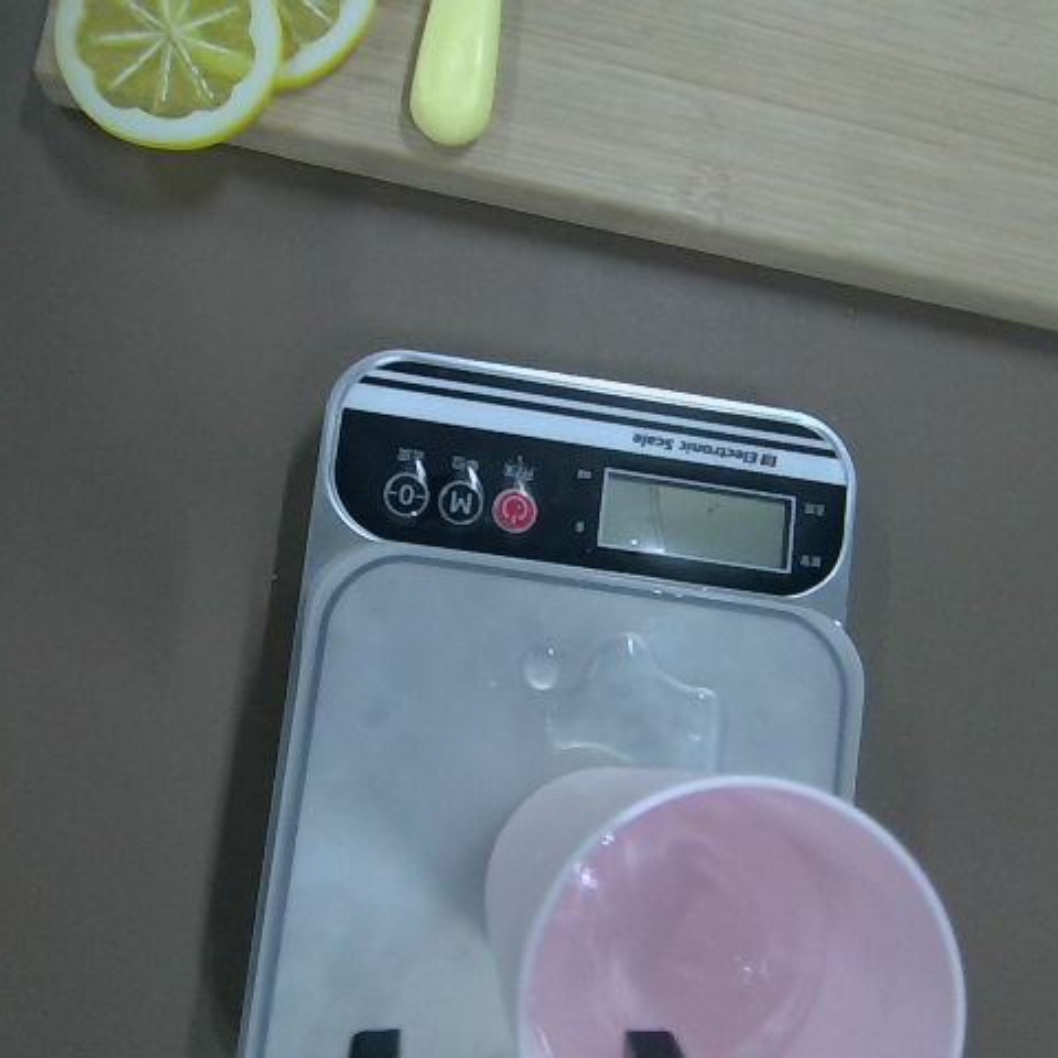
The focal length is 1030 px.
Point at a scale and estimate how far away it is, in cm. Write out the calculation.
Location: (567, 571)
Endpoints: (289, 699), (855, 774)
Size in pixels = √((855 - 289)² + (774 - 699)²) = 571 px
Actual size ≈ 14.4 cm
Depth = focal length · actual size / size in pixels = 1030 · 14.4 / 571 = 26.0 cm
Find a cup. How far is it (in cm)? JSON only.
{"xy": [739, 915], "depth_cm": 21.9}
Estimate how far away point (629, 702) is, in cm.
25.3
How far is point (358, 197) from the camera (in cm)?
29.5
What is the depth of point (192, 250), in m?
0.288
